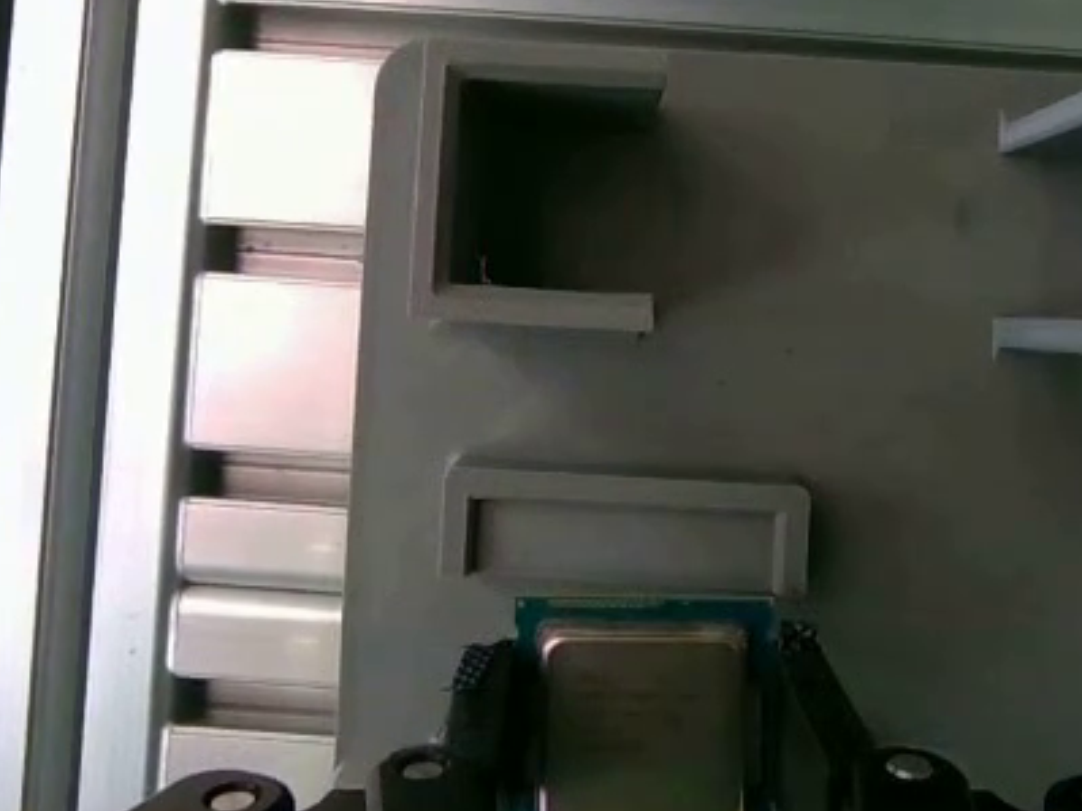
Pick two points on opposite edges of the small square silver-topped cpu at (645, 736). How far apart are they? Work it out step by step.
Physical span ~ 2.8 cm
Edge pixels: (543, 736), (747, 736)
Apparent span = 747 - 543 = 204 px
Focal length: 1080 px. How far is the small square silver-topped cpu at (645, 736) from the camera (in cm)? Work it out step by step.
Distance = focal length * physical span / apparent span = 1080 * 2.8 / 204 = 14.8 cm
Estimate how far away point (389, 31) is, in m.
0.19
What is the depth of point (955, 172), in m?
0.18
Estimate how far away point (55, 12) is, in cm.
19.2
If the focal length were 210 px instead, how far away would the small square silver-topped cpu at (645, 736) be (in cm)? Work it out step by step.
Distance = focal length * physical span / apparent span = 210 * 2.8 / 204 = 2.9 cm
